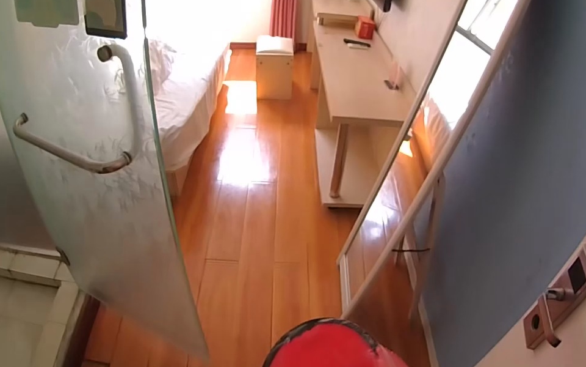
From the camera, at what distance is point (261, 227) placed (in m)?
1.877

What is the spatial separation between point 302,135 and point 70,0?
203.5cm

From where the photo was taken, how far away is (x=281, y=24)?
122.05 inches

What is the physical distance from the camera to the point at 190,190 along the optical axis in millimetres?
2020

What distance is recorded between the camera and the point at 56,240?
118.3 centimetres

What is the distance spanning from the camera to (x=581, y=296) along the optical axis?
0.463m

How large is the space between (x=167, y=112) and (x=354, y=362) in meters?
1.580

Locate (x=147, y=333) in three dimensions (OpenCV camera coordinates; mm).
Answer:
(-582, 598, 1338)

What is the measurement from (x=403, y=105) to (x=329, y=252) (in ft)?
2.648

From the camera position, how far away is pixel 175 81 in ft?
6.694

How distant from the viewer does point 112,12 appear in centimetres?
51.1

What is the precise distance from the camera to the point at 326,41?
2294mm

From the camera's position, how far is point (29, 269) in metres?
1.382

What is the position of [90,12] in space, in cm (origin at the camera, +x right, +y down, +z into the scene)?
(-35.7, -28.9, 53.7)

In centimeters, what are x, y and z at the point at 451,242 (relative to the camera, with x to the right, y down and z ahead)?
(57.4, 22.0, 127.7)
